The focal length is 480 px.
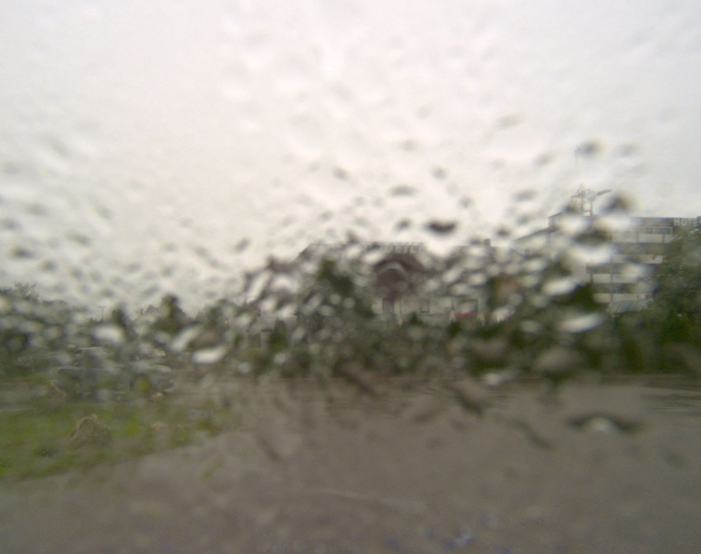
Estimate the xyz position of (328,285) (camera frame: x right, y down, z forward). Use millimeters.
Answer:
(-1514, 644, 30292)

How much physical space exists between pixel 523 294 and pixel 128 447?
81.0ft

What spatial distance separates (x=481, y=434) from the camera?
350 inches

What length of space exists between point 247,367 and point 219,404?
39.2ft

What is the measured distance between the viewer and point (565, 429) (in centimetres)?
920

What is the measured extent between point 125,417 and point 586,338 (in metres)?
21.9

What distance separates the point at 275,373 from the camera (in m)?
26.4

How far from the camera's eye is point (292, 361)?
26974 millimetres

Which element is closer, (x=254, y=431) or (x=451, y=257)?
(x=254, y=431)

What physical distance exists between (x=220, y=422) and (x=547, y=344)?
1978 cm

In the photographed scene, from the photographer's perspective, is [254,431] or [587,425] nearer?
[254,431]

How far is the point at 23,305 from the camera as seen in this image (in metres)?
29.6

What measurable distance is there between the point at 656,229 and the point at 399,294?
48.8 metres

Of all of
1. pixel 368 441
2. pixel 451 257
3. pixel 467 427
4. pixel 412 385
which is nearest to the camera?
pixel 368 441

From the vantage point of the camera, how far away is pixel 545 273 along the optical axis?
92.0 feet

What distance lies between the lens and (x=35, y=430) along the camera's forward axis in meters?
10.3

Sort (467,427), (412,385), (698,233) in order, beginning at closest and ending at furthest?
1. (467,427)
2. (412,385)
3. (698,233)

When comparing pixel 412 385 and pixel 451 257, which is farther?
pixel 451 257

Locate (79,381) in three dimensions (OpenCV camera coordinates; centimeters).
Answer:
(-1048, 397, 1696)

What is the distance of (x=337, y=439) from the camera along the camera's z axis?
8166mm

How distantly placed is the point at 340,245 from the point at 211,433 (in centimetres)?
4321

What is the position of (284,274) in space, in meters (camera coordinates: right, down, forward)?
(-6.76, -0.11, 47.49)

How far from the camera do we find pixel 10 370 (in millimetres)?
28997
